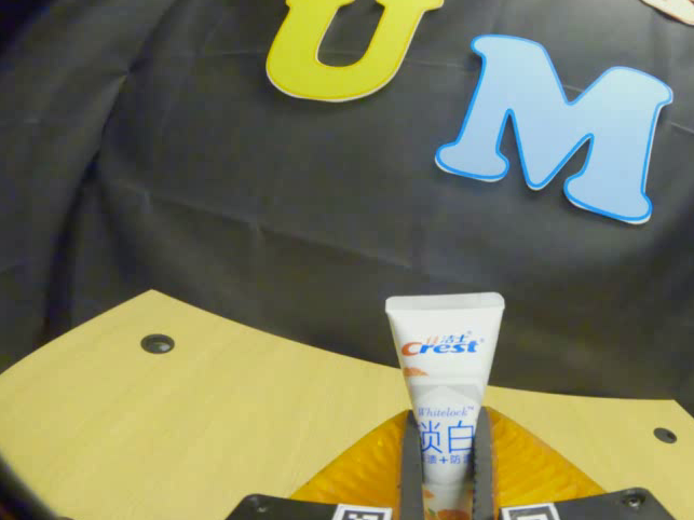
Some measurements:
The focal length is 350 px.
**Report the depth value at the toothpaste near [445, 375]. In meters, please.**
0.103 meters

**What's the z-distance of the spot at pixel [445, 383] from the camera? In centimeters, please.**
10.4 centimeters

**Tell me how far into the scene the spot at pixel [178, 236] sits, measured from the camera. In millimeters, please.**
687 millimeters

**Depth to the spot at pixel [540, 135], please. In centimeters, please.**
45.2 centimeters

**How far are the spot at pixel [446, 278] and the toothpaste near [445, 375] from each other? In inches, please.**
18.5 inches

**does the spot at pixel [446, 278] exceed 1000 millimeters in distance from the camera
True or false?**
false

